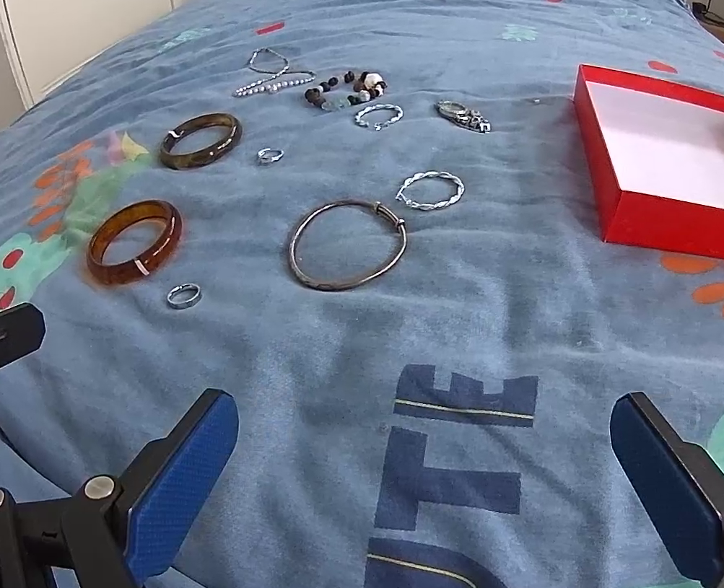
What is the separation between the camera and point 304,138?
337 millimetres

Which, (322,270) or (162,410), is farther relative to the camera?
(322,270)

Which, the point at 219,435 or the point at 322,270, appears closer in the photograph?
the point at 219,435

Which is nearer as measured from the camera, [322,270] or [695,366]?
[695,366]

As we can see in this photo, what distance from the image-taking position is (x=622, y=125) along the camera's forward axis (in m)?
0.316

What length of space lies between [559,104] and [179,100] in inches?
14.98

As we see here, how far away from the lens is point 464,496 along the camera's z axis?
0.529 ft

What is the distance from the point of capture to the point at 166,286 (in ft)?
0.827

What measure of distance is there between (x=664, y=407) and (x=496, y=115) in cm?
26.3

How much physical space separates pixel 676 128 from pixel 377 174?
284mm

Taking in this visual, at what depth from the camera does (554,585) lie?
13.4 cm

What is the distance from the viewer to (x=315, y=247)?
0.848 ft

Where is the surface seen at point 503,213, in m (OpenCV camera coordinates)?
(0.083, -0.047, 0.249)

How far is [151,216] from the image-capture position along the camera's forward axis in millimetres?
299

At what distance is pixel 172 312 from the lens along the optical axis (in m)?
0.237

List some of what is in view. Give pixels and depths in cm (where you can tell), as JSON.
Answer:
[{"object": "empty red box", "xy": [705, 164], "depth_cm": 27.5}, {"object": "amber bangle", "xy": [133, 241]}, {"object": "bead bracelet", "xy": [346, 89]}, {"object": "chain", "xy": [268, 73]}, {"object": "metal charm", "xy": [463, 115], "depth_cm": 33.1}, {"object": "thin silver bangle", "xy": [348, 244]}]

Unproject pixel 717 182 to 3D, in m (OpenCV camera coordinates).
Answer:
(0.276, -0.085, 0.259)

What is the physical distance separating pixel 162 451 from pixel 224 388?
121mm
